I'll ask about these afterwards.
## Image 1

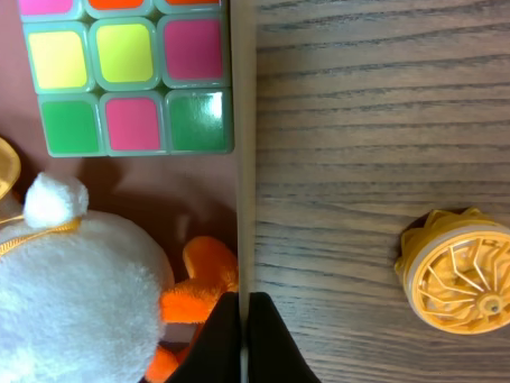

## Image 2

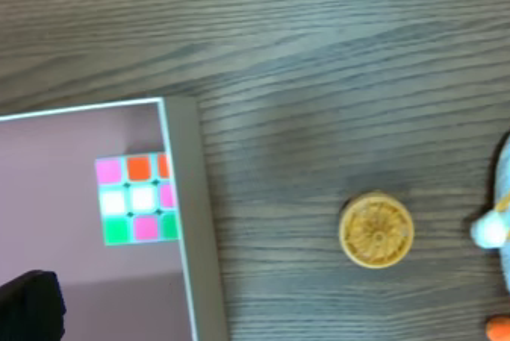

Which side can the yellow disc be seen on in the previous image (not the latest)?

right

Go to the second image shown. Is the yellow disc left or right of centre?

right

